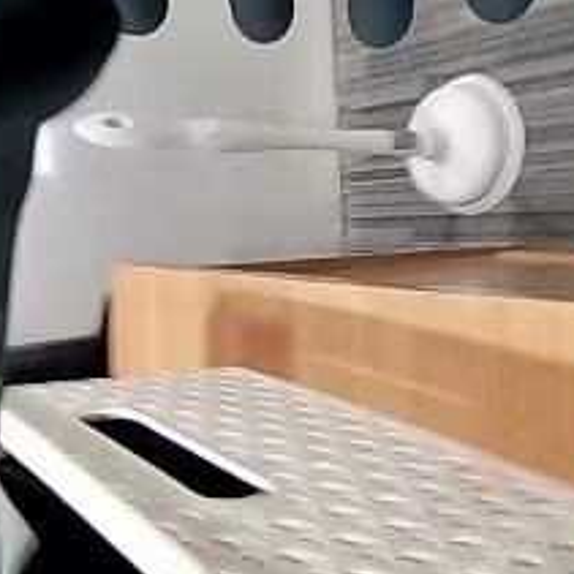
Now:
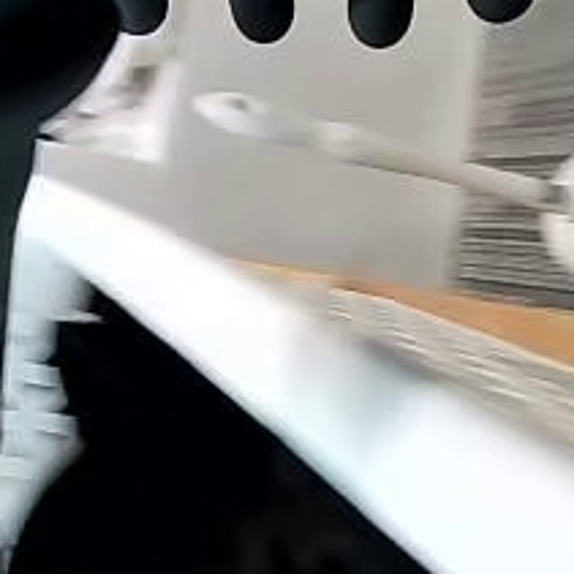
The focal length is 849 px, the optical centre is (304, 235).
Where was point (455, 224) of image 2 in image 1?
[334, 177]
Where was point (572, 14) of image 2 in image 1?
out of view
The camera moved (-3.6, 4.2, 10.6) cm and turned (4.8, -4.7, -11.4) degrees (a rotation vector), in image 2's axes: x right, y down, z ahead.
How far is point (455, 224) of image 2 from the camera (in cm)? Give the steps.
In image 1: (334, 177)
Lens distortion: small
With the camera's turn undone = (334, 177) rotated by (-4.8, 4.7, 11.4) degrees = (407, 262)
Disparity in x = 407 - 455 = -48 px
Pixels from centre = 407 - 304 = 103 px
Depth = (focal length · move right - pixels from centre · move ahead) / disparity = (849 · (-3.6) - 103 · 10.6) / (-48) = (-3056.4 - 1091.8) / (-48) = -4148.2 / (-48) = 86.4 cm
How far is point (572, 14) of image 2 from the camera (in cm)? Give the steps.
In image 1: out of view, so can't triangulate
Estimated depth ≈ 84.5 cm
